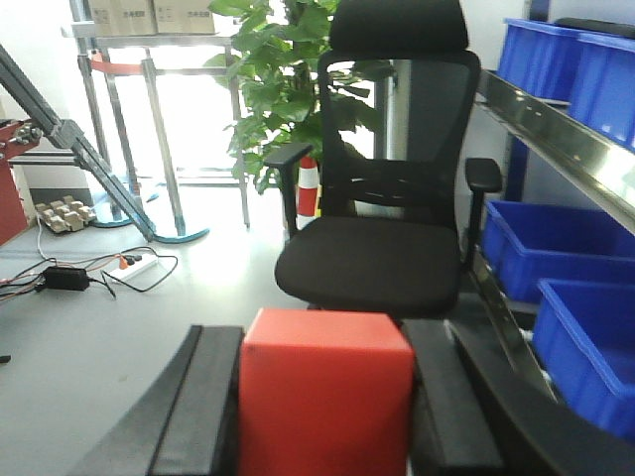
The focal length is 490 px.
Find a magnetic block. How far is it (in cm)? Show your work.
Pixel: (324, 387)
Edges: (239, 392), (410, 392)
Size in the image = 410 - 239 = 171 px
Physical size ≈ 3.1 cm
Distance = focal length · physical size / size in the image = 490 · 3.1 / 171 = 8.9 cm
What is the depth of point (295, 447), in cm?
9.0
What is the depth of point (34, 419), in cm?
140.7
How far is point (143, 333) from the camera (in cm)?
175.1
